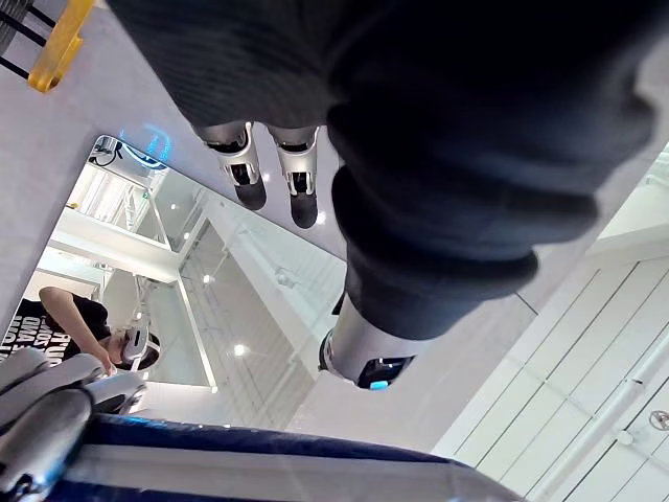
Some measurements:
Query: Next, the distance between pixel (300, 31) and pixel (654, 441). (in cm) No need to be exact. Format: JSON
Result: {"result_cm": 237}
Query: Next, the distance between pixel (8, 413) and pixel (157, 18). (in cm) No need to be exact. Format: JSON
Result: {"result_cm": 13}
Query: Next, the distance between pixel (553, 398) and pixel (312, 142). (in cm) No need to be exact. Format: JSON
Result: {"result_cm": 252}
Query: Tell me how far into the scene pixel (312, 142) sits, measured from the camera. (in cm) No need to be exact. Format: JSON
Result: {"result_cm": 15}
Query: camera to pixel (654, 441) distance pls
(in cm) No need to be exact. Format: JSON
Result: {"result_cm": 157}
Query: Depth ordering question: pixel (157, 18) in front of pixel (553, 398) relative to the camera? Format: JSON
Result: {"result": true}
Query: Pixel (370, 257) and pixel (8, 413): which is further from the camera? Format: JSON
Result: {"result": "pixel (8, 413)"}
